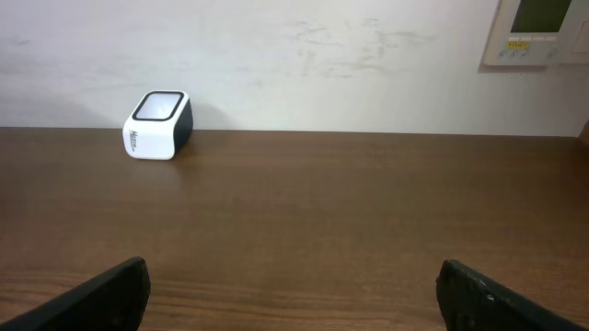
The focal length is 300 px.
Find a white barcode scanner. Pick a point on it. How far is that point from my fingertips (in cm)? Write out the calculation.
Where the fingertips would meet: at (291, 274), depth ~ 9.5 cm
White barcode scanner: at (158, 124), depth ~ 49.6 cm
Ahead = object depth - fingertip depth = 49.6 - 9.5 = 40.1 cm
Right of the fingertips ~ -22.2 cm
Down from the fingertips ~ -10.1 cm
Total distance = sqrt(ahead**2 + right**2 + down**2) = sqrt(40.1**2 + (-22.2)**2 + (-10.1)**2) = 46.9 cm
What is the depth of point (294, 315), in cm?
26.6
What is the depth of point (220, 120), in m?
0.632
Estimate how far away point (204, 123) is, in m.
0.636
